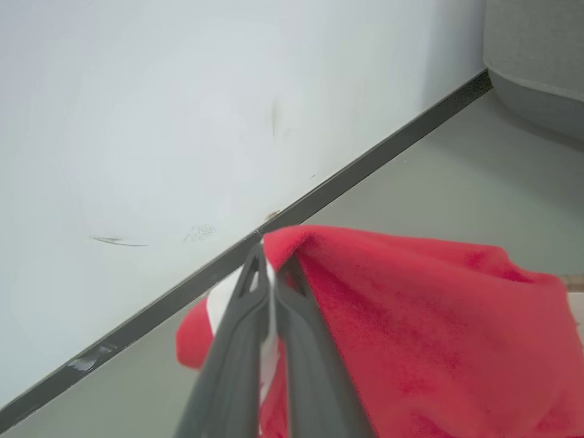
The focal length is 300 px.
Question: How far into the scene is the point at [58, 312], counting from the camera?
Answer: Estimated at 376 mm.

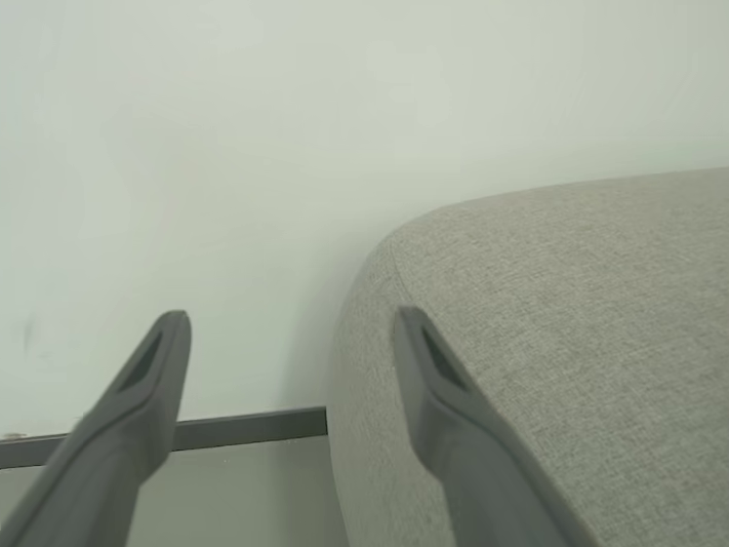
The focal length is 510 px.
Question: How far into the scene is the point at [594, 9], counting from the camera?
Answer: Estimated at 388 mm.

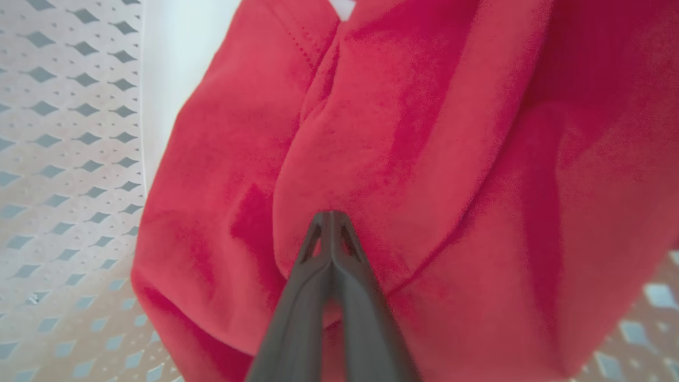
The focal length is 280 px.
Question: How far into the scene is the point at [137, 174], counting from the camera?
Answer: Estimated at 149 mm.

